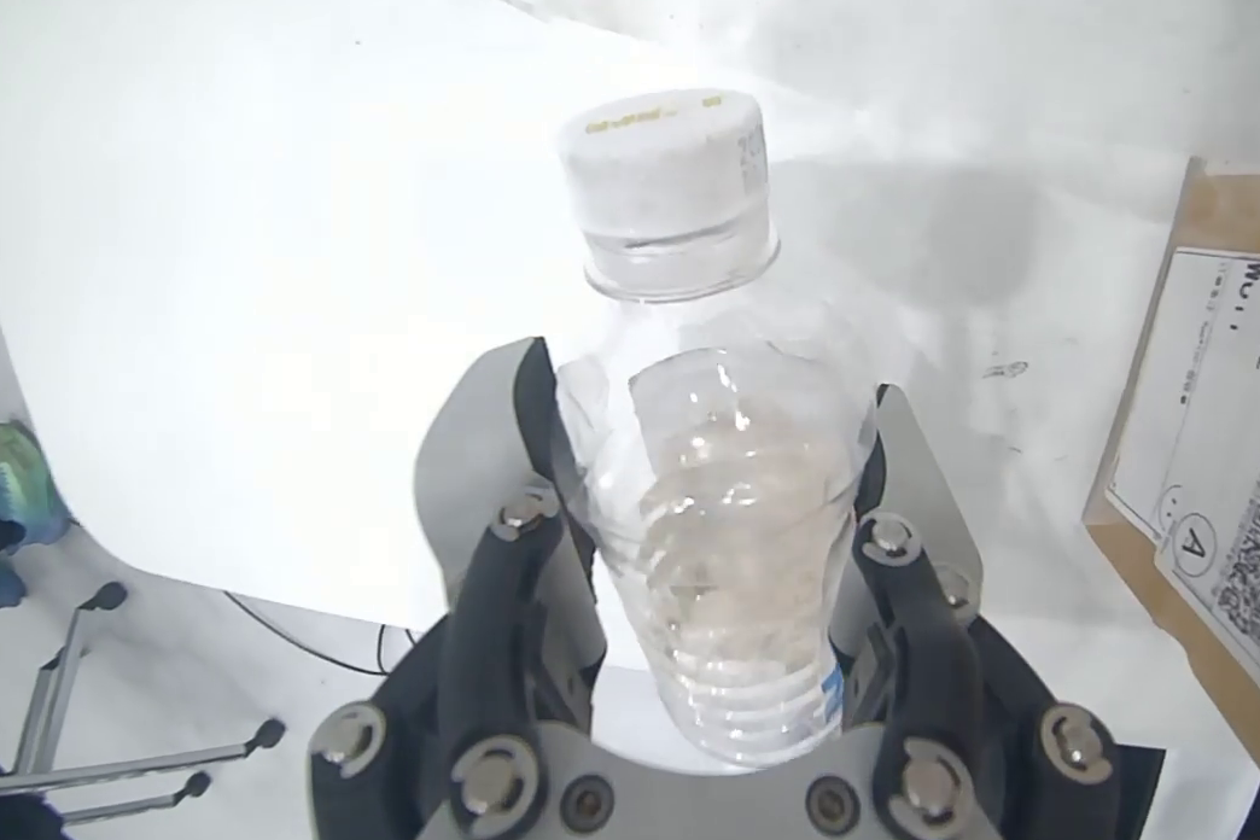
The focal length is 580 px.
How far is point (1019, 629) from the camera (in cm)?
21.2
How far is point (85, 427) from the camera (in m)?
0.25
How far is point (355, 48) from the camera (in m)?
0.17
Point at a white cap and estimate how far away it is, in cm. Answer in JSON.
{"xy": [671, 157], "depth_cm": 7.9}
